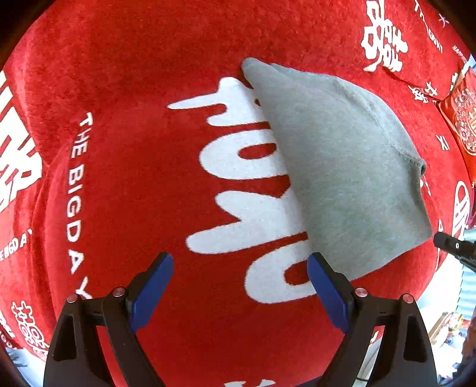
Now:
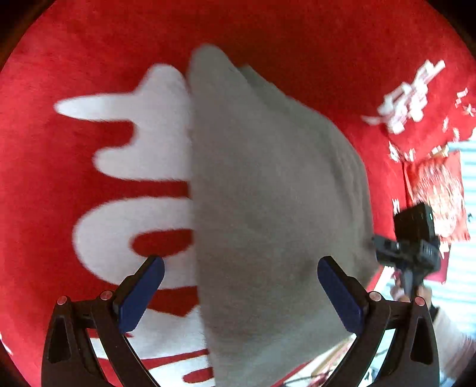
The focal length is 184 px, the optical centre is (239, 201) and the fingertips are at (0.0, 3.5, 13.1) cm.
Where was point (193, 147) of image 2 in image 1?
[262, 108]
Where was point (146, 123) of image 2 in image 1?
[228, 102]
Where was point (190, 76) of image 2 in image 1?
[245, 77]
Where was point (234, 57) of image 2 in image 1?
[264, 60]
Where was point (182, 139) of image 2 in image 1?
[253, 105]
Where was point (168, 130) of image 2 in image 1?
[243, 103]
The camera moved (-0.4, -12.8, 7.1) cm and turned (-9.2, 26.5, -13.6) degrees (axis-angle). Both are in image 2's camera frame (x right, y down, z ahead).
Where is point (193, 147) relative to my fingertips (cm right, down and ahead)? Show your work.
In image 1: (262, 108)
Lens distortion: too large to triangulate
Depth by eye ≈ 13.9 cm
Right of the camera ≈ -3.6 cm
Down from the camera ≈ -4.3 cm
From the fingertips = (right, down, depth) - fingertips = (-3.6, -4.3, 13.9) - (0.0, 3.5, 13.1) = (-3.6, -7.8, 0.8) cm
If I closed now, would that point be between the fingertips? no
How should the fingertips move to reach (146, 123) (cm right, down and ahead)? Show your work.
In image 1: (228, 102)
Lens distortion: too large to triangulate
Depth by eye ≈ 11.7 cm
Right of the camera ≈ -7.0 cm
Down from the camera ≈ -5.9 cm
From the fingertips = (right, down, depth) - fingertips = (-7.0, -5.9, 11.7) - (0.0, 3.5, 13.1) = (-7.0, -9.4, -1.4) cm
If I closed now, would that point be between the fingertips? no
